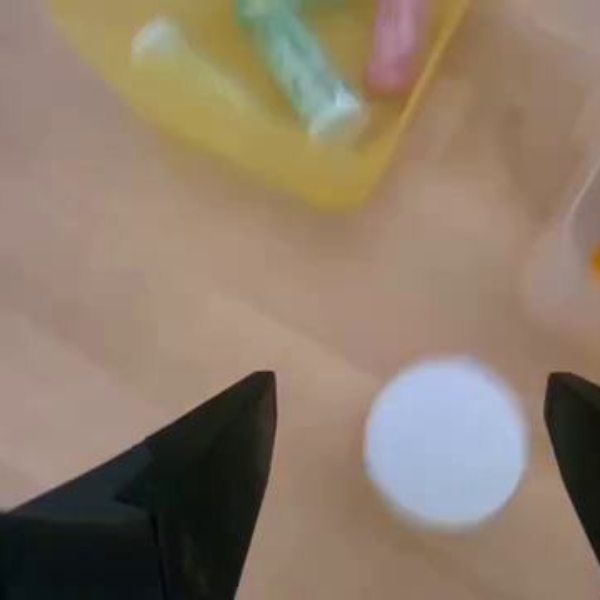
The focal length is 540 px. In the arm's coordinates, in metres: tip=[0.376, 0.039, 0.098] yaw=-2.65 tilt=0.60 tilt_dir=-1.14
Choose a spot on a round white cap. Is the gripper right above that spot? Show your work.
Round white cap: at (445, 442)
Spot straight below the gripper: (405, 402)
Gap right in the image ≈ 0.011 m
Gap up in the image ≈ -0.011 m
Image right, in the arm's axes = (cos(yaw), sin(yaw)) = (cos(-2.65), sin(-2.65)) = (-0.882, -0.472)
Image up, in the arm's axes = (-sin(yaw), cos(yaw)) = (0.472, -0.882)
Move = gap right × image right + gap up × image up = 0.011 × (-0.882, -0.472) + (-0.011) × (0.472, -0.882) = (-0.015, 0.005) m
Target = tip + move = (0.376, 0.039) + (-0.015, 0.005) = (0.361, 0.044) m
Length of the move = √((-0.015)² + 0.005²) = 0.016 m
Lined up (within 0.02 m)? 0.016 < 0.02, so yes
